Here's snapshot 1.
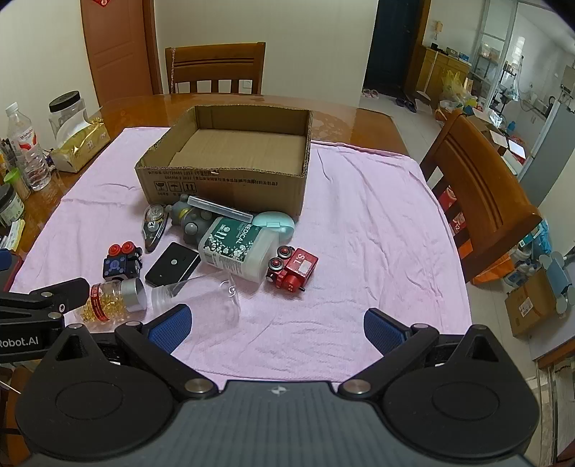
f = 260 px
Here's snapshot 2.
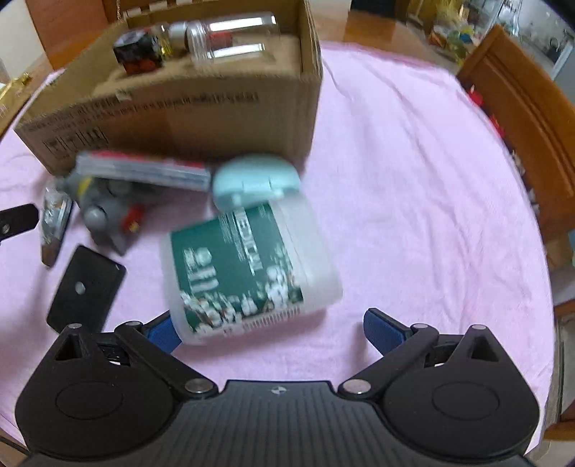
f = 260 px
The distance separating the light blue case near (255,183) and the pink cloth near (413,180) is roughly 13 cm.
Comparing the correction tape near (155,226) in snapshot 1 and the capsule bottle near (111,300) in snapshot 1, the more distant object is the correction tape.
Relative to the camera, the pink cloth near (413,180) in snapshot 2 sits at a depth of 20 cm.
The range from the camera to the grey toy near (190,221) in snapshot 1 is 34 cm.
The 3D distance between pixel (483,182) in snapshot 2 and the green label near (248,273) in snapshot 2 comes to 25 cm.
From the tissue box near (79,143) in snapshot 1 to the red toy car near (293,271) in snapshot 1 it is 54 cm.
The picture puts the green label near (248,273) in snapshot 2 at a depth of 12 cm.
